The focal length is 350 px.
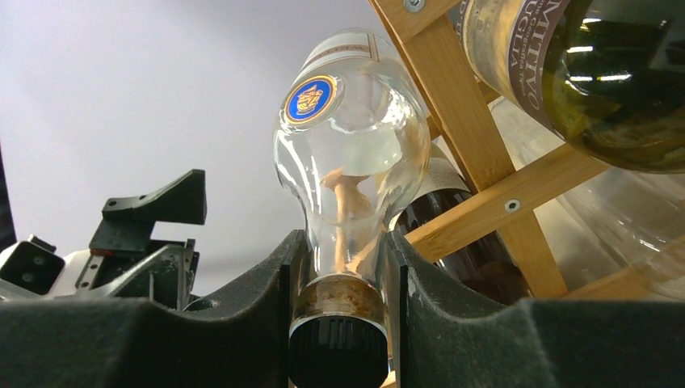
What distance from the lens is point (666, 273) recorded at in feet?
0.559

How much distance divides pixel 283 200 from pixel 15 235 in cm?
63.2

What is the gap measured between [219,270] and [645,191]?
853mm

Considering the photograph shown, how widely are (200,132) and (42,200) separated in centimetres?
40.6

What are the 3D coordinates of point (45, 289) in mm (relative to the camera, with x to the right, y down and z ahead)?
(-272, 81, 311)

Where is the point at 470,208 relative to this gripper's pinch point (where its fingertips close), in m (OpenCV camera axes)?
(0.061, -0.011, 0.020)

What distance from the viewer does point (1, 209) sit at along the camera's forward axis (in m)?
0.783

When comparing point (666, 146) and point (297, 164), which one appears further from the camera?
point (297, 164)

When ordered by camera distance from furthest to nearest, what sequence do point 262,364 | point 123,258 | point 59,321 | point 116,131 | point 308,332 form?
point 116,131
point 123,258
point 308,332
point 262,364
point 59,321

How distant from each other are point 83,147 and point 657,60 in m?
0.919

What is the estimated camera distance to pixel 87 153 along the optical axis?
2.441 ft

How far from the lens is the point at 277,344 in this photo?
8.2cm

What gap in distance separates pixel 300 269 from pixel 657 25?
0.118 metres

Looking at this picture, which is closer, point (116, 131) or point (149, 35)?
point (149, 35)

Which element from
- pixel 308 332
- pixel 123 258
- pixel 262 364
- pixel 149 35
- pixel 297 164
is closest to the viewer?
pixel 262 364

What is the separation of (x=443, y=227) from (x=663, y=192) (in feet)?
0.365

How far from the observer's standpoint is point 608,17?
3.73 inches

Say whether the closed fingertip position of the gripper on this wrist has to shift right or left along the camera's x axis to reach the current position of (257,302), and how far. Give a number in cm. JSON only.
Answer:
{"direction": "left", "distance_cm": 1.7}

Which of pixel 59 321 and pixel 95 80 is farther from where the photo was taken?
pixel 95 80

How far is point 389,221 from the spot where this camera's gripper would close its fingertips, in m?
0.020

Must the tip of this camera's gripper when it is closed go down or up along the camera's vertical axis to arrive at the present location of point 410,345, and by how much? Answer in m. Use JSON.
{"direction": "down", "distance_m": 0.020}

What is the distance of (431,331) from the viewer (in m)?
0.065

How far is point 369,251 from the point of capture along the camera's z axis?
4.90 inches

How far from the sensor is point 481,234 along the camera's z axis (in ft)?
0.580

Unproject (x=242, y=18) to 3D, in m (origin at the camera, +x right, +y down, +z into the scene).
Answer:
(-0.201, -0.341, 0.657)

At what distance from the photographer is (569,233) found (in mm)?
335

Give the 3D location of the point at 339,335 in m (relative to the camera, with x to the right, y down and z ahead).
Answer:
(-0.002, 0.035, 0.091)
